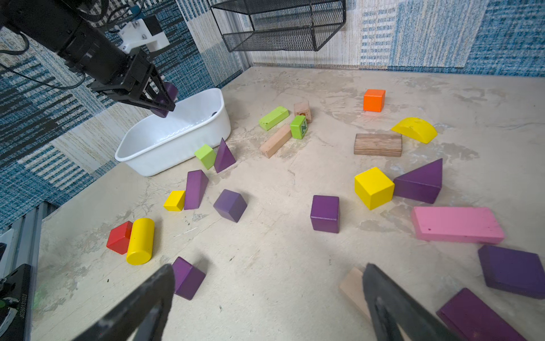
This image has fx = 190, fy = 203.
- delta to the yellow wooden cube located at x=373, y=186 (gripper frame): Right by 11.7 centimeters / down by 2.5 centimeters / forward by 12.4 centimeters
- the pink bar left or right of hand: Right
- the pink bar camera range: 18.5 centimeters
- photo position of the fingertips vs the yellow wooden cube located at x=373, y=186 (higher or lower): Lower
